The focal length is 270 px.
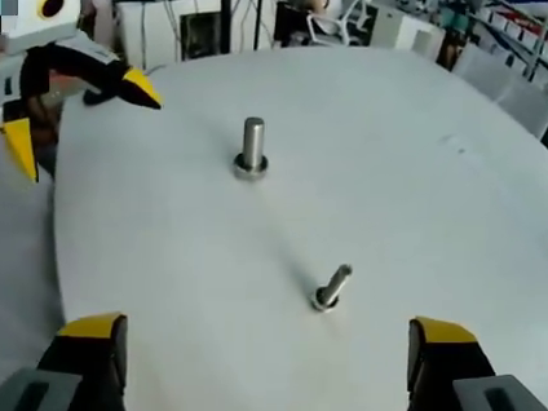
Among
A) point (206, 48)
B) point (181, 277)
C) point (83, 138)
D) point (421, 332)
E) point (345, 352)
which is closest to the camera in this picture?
point (421, 332)

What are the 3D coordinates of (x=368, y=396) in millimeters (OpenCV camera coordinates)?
(72, 139, 157)

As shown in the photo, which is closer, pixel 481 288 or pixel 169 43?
pixel 481 288

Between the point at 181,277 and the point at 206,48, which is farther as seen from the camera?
the point at 206,48

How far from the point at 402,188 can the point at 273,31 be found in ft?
6.865

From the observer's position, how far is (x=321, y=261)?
231mm

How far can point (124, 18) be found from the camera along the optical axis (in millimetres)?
1467

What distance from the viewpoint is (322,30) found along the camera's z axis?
5.929 feet

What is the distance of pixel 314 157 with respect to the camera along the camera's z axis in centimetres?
32.7

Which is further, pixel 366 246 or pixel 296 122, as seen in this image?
pixel 296 122

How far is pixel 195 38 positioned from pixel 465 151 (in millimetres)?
2422

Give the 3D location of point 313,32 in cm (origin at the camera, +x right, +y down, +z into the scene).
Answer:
(32.4, -132.4, 180.2)

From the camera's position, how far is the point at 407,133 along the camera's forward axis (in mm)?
399

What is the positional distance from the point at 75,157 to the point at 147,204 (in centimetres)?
15.2

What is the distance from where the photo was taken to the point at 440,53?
2.574 m

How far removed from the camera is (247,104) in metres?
0.397

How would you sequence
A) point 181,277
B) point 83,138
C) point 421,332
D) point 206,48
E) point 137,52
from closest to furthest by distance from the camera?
point 421,332, point 181,277, point 83,138, point 137,52, point 206,48

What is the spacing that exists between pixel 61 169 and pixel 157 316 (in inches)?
9.42

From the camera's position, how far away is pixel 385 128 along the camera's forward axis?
0.398m

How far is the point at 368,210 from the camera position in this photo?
278 mm

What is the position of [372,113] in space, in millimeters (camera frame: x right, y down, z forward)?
(170, -156, 428)

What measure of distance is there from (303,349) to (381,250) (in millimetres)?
121

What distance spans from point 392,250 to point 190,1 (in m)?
2.106
